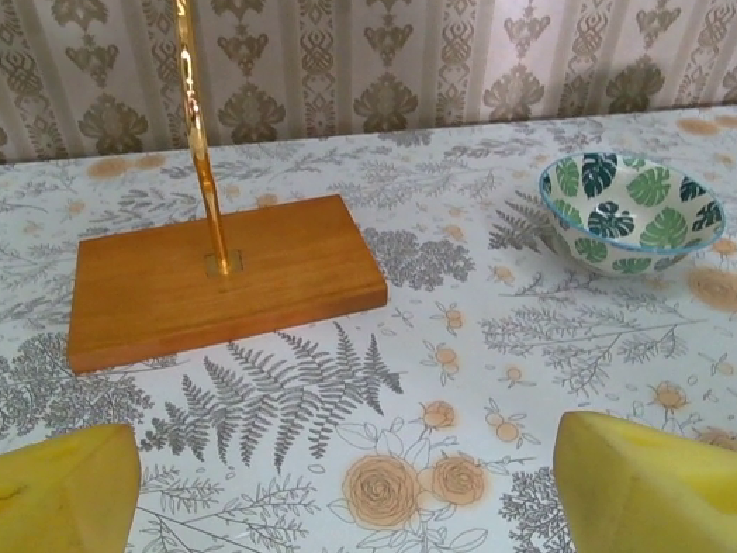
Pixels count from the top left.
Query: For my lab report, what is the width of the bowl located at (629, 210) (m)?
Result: about 0.122 meters
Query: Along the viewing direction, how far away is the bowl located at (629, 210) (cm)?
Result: about 43.6 centimeters
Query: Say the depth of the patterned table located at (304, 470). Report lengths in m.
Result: about 0.295 meters
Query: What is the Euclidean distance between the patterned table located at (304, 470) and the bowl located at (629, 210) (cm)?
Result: about 32.5 centimeters
